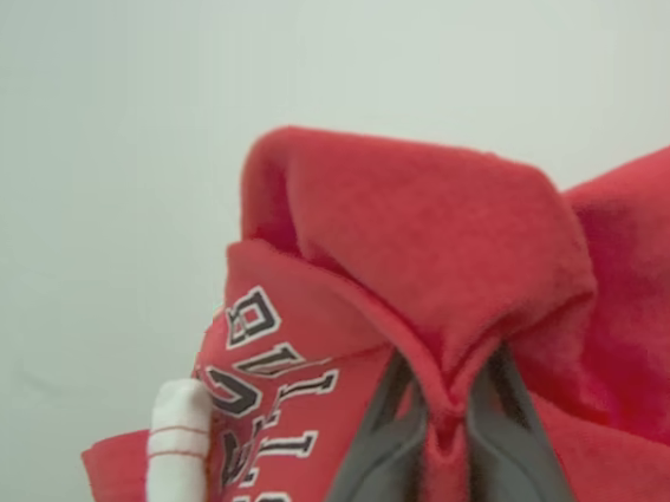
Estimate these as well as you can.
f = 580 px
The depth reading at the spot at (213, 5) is 51.4 centimetres.
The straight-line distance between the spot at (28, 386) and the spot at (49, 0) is 31.0 centimetres.
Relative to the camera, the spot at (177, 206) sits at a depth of 54.2 centimetres.
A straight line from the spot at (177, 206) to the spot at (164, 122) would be 7.1 centimetres long.
